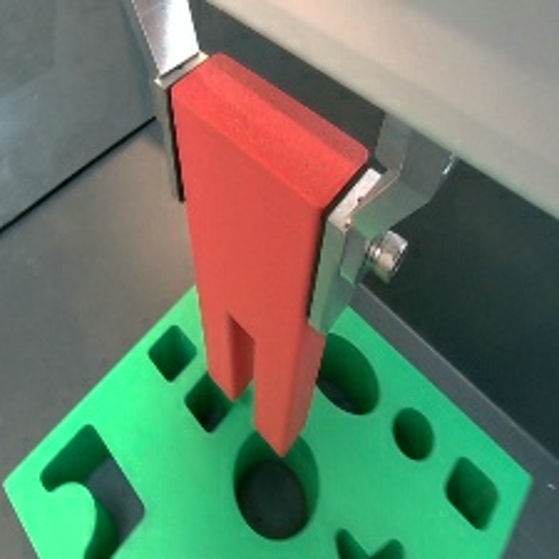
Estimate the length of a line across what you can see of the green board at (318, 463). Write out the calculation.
Real size ≈ 30.8 cm
Endpoints: (23, 463), (515, 463)
Size in pixels = 515 - 23 = 492 px
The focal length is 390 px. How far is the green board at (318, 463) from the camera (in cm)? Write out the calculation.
Depth = focal length · real size / size in pixels = 390 · 30.8 / 492 = 24.4 cm
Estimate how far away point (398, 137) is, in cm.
8.8
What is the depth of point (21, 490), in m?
0.234
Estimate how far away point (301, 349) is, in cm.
15.2
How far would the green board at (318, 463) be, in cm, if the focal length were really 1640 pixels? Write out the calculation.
Depth = focal length · real size / size in pixels = 1640 · 30.8 / 492 = 102.7 cm
